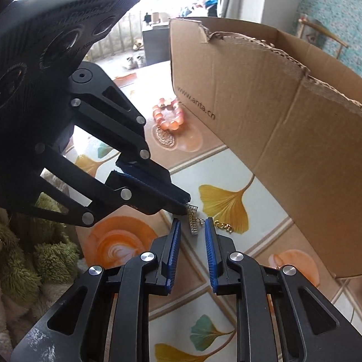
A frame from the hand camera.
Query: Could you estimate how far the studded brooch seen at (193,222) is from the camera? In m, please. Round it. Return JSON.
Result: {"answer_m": 0.13}
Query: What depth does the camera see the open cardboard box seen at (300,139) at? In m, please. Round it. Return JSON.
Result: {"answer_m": 0.09}
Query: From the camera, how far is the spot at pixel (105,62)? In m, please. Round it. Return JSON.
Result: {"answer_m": 1.63}
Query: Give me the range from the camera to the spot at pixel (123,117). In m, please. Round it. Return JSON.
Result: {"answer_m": 0.12}
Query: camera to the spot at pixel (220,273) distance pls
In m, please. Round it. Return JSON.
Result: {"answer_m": 0.07}
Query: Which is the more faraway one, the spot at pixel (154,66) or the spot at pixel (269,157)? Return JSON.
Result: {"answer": "spot at pixel (154,66)"}
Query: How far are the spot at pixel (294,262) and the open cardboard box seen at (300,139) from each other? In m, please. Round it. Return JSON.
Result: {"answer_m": 0.10}
